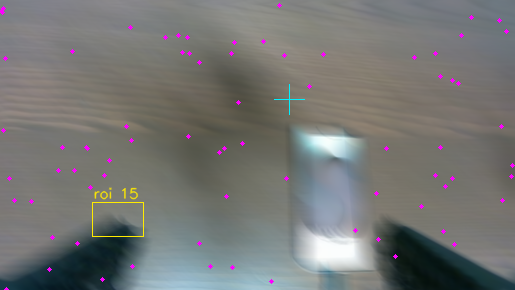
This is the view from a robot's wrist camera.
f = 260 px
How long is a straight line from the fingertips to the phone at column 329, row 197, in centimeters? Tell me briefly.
About 23.8 cm from the phone at column 329, row 197.
